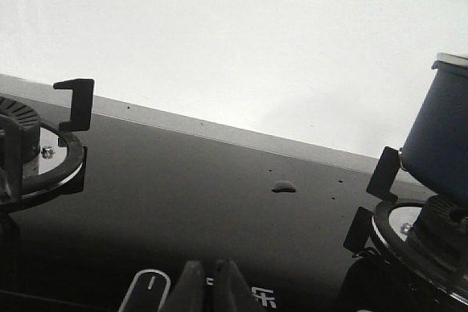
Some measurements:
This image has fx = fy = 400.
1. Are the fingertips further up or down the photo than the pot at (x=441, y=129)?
down
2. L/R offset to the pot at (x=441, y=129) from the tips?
right 172 mm
